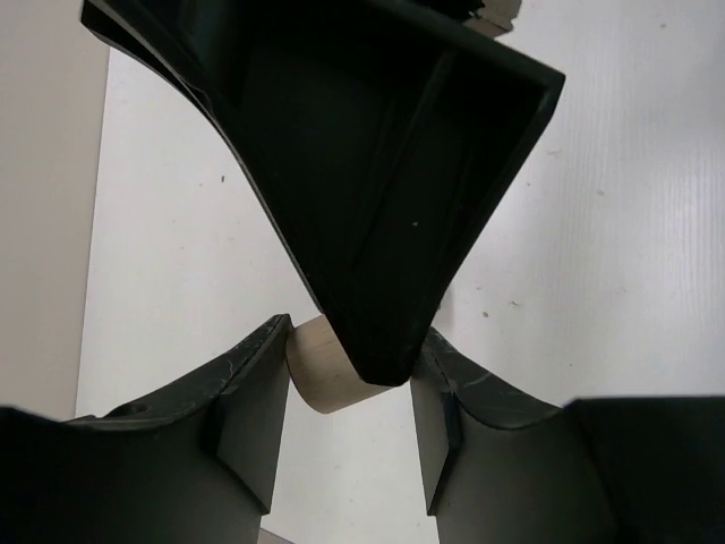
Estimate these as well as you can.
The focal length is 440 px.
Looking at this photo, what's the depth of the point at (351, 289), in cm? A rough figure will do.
10 centimeters
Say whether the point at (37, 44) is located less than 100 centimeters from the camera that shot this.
Yes
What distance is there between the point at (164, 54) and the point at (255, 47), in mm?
16 millimeters
